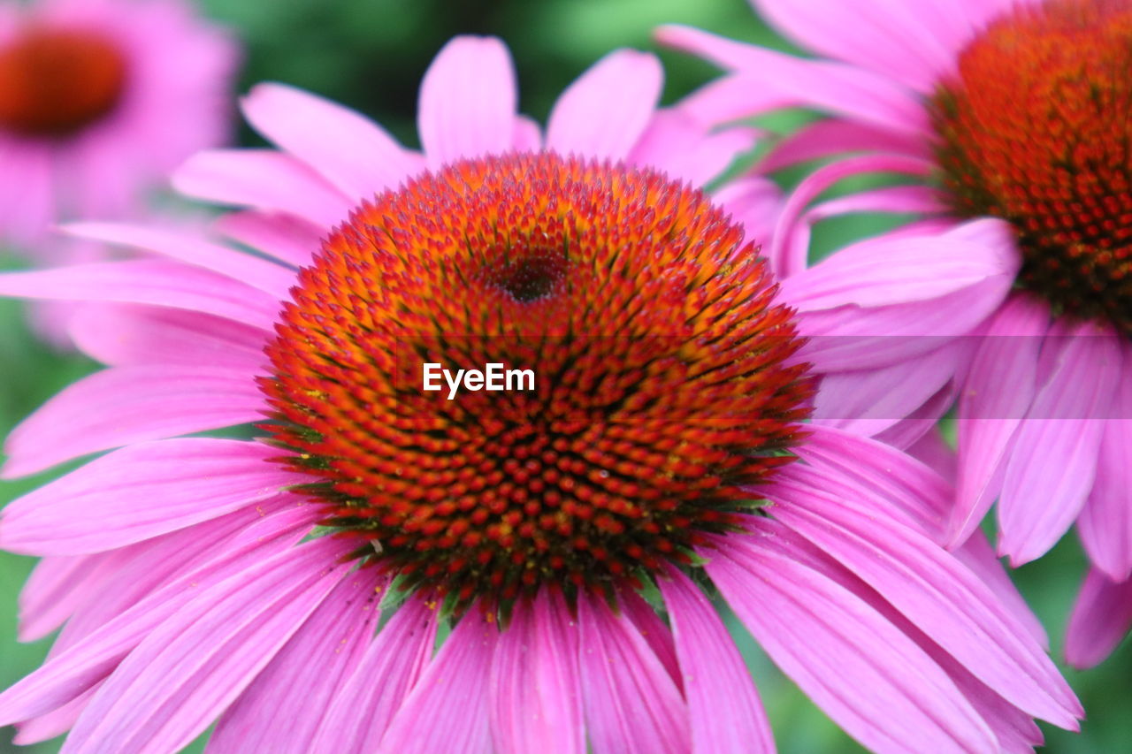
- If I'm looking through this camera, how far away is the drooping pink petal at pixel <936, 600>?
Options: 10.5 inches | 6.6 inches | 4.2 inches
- 4.2 inches
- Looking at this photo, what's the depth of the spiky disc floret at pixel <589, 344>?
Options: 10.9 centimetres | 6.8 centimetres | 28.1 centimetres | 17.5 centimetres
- 10.9 centimetres
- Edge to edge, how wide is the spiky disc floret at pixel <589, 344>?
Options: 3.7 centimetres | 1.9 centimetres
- 3.7 centimetres
